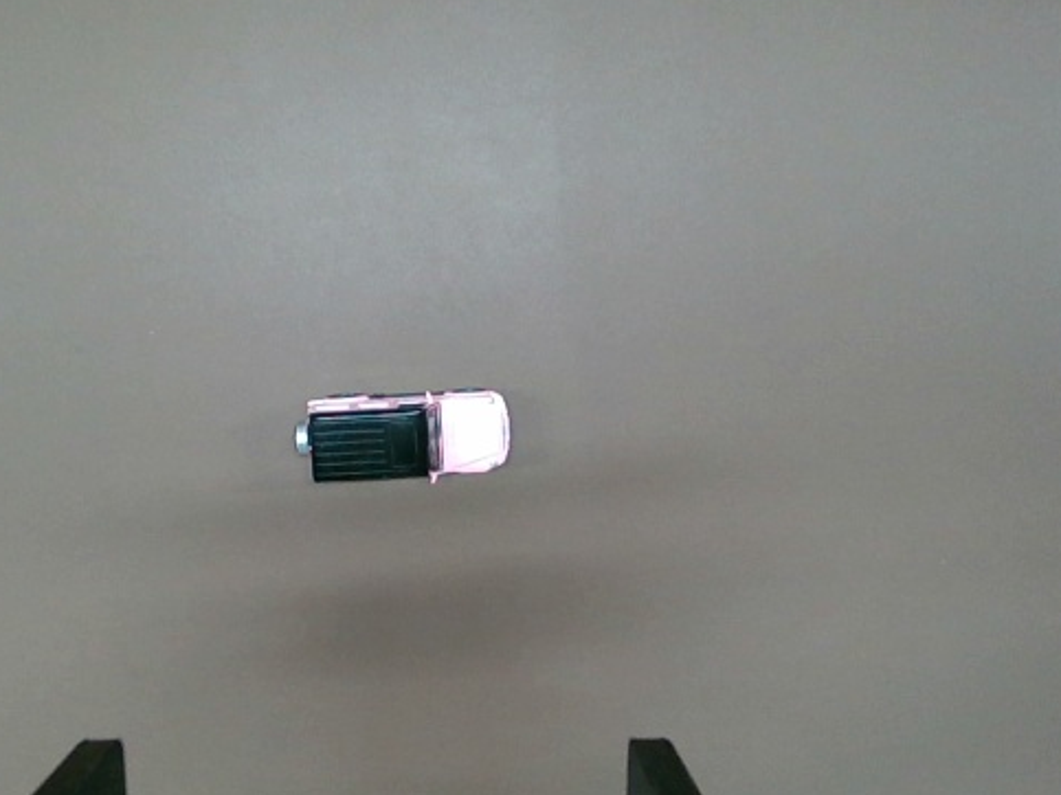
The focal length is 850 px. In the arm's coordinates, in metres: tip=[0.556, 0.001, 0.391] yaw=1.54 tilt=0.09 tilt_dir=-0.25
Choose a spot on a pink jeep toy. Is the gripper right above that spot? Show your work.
Pink jeep toy: pixel (403, 435)
Going straight down, the gripper lands at: (427, 432)
Gap right in the picture ≈ -0.014 m
Gap up in the picture ≈ -0.001 m
Picture right, in the arm's axes = (cos(yaw), sin(yaw)) = (cos(1.54), sin(1.54)) = (0.031, 1.000)
Picture up, in the arm's axes = (-sin(yaw), cos(yaw)) = (-1.000, 0.031)
Move = gap right × picture right + gap up × picture up = -0.014 × (0.031, 1.000) + (-0.001) × (-1.000, 0.031) = (0.001, -0.014) m
New position = tip + move = (0.556, 0.001) + (0.001, -0.014) = (0.557, -0.013) m
Distance to move = √(0.001² + (-0.014)²) = 0.014 m
Lined up (within 0.02 m)? 0.014 < 0.02, so yes
